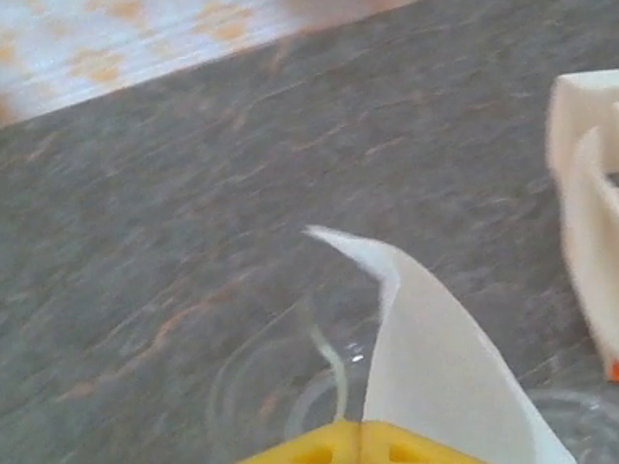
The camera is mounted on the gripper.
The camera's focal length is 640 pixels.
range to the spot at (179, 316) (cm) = 51
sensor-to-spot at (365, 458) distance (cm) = 8
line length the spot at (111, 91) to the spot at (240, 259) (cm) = 28
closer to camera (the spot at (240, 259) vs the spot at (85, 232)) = spot at (240, 259)
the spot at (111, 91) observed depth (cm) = 68
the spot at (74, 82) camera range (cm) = 67
